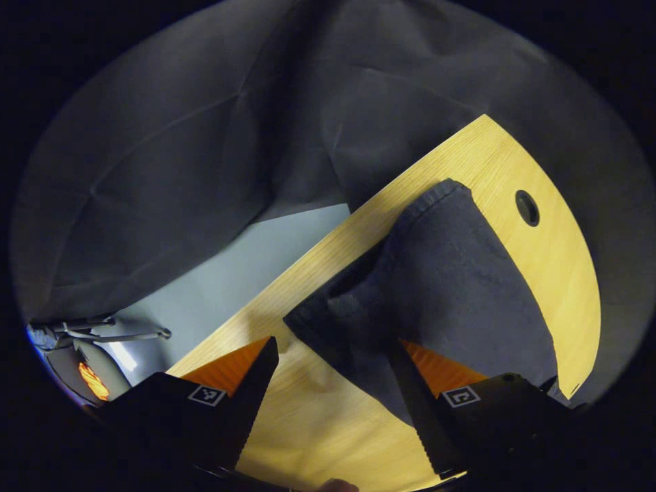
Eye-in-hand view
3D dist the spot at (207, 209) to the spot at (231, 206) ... 8.0 cm
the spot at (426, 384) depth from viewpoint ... 7.9 cm
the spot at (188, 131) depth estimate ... 30.1 cm
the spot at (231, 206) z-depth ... 61.3 cm
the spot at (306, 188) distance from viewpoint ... 75.2 cm
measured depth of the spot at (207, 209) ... 55.9 cm
